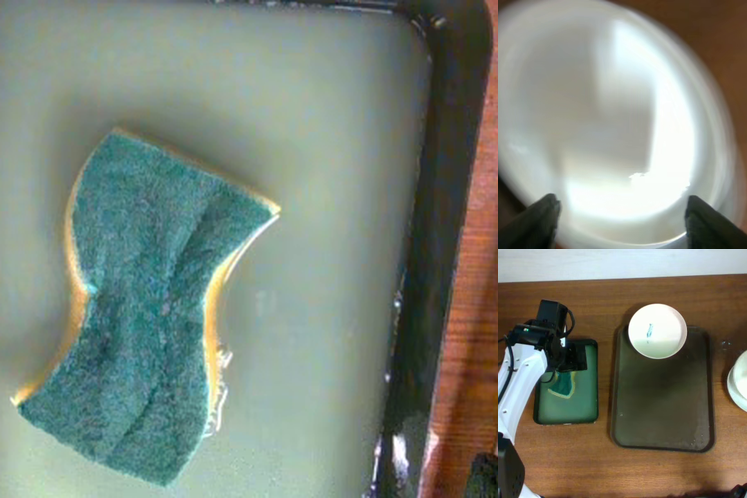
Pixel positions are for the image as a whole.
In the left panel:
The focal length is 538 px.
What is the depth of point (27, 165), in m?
0.205
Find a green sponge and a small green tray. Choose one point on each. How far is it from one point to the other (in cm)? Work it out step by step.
Green sponge: at (145, 306), depth ≈ 19.3 cm
Small green tray: at (426, 248), depth ≈ 20.2 cm
Gap across the image ≈ 10.7 cm
Depth gap = 20.2 - 19.3 = 0.9 cm
Straight-line distance = √(gap across the image² + depth gap²) = √(10.7² + 0.9²) = 10.7 cm
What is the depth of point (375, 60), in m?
0.200
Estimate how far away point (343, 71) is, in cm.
20.1
